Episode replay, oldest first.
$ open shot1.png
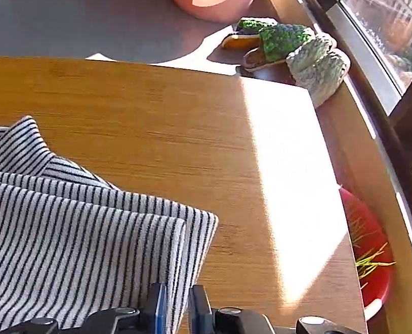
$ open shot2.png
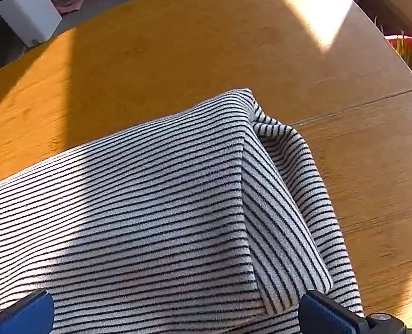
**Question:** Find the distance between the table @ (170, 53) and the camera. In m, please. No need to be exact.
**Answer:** about 0.34 metres

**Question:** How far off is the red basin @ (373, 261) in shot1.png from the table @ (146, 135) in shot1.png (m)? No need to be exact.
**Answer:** about 0.63 metres

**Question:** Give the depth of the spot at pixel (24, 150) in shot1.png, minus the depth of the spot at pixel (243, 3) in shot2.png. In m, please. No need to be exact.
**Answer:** -0.17 metres

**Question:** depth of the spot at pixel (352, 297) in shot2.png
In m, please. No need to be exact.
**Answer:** about 0.17 metres

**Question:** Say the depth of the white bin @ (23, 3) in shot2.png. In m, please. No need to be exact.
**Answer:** about 1.38 metres

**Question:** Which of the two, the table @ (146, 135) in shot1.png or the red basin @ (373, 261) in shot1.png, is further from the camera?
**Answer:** the red basin

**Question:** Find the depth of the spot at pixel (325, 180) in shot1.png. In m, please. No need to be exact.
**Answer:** about 0.28 metres

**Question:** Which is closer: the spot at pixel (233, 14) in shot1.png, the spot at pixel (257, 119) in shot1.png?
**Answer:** the spot at pixel (257, 119) in shot1.png

